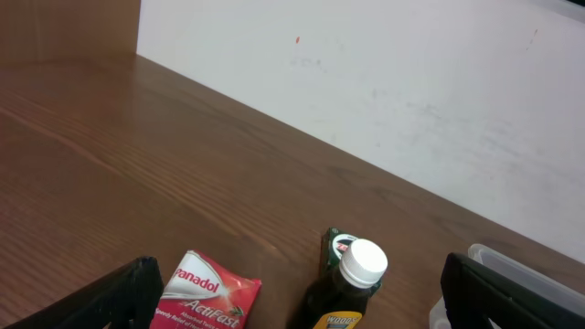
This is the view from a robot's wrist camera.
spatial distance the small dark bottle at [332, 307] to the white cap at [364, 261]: 5 centimeters
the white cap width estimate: 3 centimeters
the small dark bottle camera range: 22 centimeters
